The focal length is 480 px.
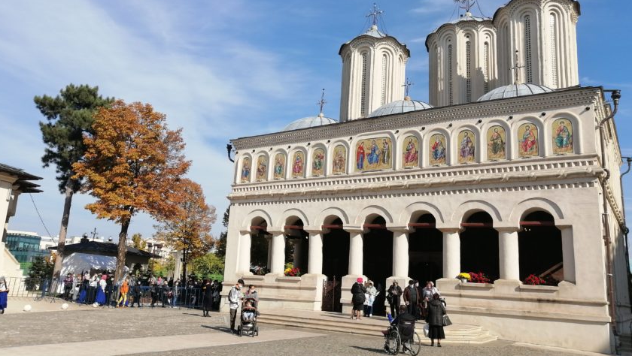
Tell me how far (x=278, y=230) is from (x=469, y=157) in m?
9.90

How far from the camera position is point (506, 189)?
18121mm

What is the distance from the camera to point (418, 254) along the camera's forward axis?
23.9 metres

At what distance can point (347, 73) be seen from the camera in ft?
103

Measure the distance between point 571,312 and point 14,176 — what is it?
2575 cm

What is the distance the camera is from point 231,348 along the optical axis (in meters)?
12.0

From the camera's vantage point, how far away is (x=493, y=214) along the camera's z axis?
18.2 metres

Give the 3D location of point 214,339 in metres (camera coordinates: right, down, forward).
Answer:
(-2.90, 4.59, 13.66)

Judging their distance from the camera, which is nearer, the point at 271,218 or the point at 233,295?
the point at 233,295

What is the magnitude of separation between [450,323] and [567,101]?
9.64m

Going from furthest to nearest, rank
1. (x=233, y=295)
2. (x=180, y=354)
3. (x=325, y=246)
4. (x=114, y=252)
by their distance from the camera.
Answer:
(x=114, y=252) > (x=325, y=246) > (x=233, y=295) > (x=180, y=354)

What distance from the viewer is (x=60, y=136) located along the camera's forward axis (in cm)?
3041

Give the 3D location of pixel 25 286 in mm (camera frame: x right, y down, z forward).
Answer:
(-16821, 6289, 27744)

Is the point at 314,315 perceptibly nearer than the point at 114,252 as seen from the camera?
Yes

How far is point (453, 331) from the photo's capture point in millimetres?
15675

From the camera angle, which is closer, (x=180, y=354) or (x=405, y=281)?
(x=180, y=354)

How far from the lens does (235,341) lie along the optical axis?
43.8 ft

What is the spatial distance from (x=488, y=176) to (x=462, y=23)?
48.5 feet

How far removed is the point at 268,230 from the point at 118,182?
8910 mm

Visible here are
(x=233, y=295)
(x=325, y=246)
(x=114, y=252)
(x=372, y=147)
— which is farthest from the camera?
(x=114, y=252)

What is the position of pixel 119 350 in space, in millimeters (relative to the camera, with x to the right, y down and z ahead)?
(-4371, 3836, 10660)

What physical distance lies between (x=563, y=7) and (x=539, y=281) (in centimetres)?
1565

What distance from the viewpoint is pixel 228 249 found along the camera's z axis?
2520 cm
